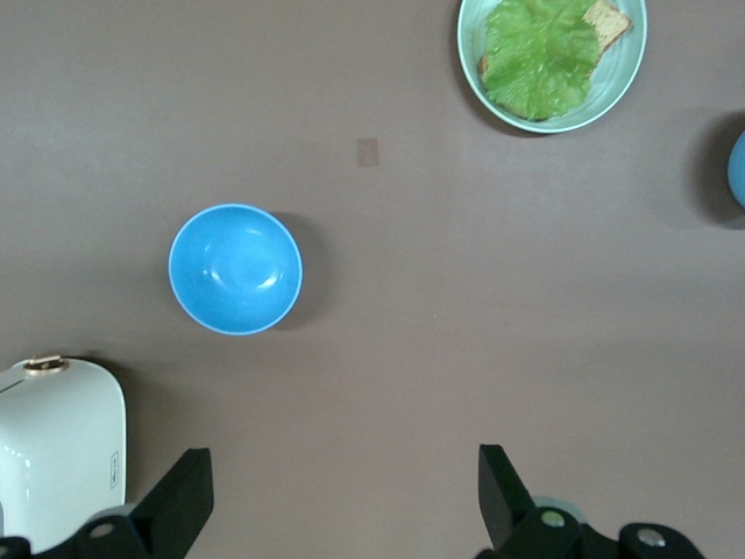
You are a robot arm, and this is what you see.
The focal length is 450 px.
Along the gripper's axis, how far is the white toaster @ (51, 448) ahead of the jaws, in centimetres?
22.9
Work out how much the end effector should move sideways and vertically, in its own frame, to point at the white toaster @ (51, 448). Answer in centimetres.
left: 28.2, down: 10.6
